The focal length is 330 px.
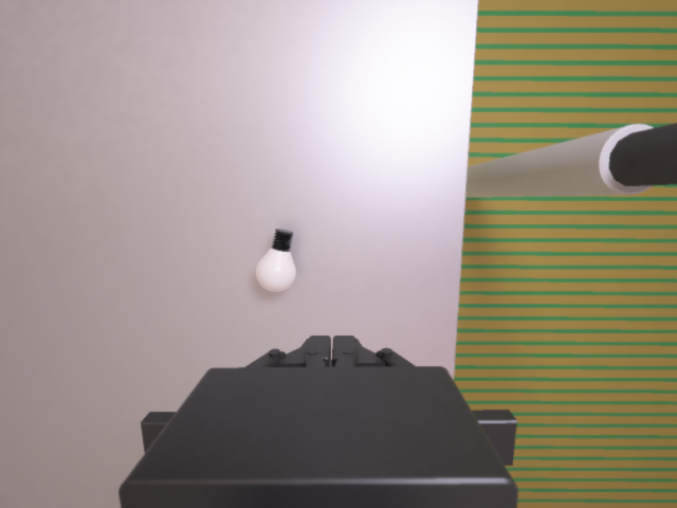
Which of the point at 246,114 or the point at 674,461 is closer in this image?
the point at 246,114

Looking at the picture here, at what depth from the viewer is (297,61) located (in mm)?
429

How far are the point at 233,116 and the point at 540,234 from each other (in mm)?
1024

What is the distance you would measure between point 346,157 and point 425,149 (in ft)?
0.355

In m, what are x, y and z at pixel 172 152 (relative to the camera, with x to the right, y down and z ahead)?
(-0.225, -0.137, 0.448)

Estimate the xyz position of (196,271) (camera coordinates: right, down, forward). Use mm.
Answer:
(-205, 25, 475)

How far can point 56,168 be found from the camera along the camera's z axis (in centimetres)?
45.2

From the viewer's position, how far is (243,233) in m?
0.466

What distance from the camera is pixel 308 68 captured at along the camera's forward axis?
43.1 centimetres

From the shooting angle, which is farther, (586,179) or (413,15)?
(586,179)

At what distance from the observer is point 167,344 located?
0.493 meters

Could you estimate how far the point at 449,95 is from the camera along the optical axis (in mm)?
436

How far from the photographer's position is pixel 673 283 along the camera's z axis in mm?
1098

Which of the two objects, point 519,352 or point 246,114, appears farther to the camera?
point 519,352

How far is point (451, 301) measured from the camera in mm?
482

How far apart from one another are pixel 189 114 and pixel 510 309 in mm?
1096

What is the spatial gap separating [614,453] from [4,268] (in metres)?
1.800
